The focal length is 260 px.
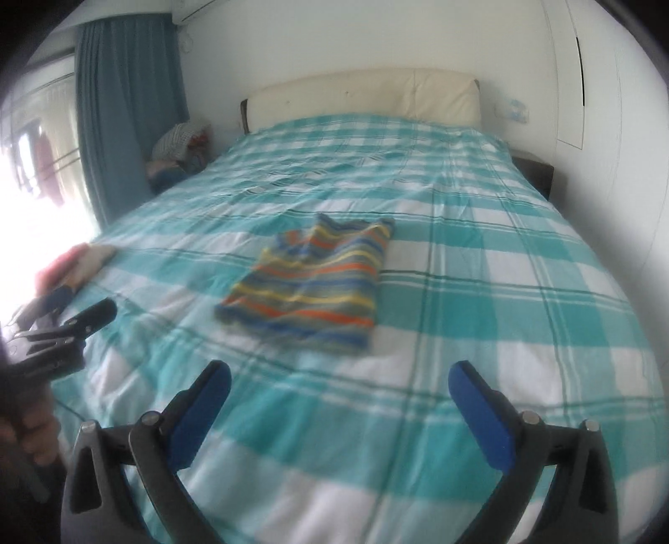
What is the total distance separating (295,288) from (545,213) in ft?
1.83

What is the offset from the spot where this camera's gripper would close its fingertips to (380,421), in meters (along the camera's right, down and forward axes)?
(0.034, 0.074, 0.062)

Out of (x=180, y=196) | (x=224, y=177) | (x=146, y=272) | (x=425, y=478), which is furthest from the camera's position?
(x=224, y=177)

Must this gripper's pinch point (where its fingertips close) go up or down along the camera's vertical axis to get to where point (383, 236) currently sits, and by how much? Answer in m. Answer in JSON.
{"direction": "up", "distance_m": 0.113}

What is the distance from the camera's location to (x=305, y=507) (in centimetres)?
13.8

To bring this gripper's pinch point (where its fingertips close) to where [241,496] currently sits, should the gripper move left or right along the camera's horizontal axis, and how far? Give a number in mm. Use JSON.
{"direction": "left", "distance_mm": 77}

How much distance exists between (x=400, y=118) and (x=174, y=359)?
4.994 ft

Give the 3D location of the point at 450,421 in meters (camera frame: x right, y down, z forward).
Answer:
(0.093, 0.111, 0.179)

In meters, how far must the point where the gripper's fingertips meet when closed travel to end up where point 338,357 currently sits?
0.12

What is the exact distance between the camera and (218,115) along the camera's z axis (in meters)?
1.71

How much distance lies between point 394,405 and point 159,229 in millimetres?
791

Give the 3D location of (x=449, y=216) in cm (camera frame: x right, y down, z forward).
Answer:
(20.6, -13.1, 43.4)

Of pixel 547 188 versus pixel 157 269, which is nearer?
pixel 157 269

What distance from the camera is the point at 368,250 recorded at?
338mm

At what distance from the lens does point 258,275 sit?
33.3 cm

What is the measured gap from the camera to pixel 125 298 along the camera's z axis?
382mm

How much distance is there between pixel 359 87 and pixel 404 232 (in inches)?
54.64

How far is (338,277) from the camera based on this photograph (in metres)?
0.31

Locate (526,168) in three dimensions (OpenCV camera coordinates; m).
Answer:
(1.048, -0.661, 1.033)

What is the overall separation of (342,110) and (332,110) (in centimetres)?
6.8

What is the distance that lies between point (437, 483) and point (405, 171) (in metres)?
0.82

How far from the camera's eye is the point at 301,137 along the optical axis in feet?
4.29

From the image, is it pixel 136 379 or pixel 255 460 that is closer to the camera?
pixel 255 460

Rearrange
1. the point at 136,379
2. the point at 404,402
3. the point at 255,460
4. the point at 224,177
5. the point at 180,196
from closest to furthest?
1. the point at 255,460
2. the point at 404,402
3. the point at 136,379
4. the point at 180,196
5. the point at 224,177

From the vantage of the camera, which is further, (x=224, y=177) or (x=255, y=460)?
(x=224, y=177)

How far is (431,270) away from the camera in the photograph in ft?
1.07

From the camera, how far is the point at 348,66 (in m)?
1.24
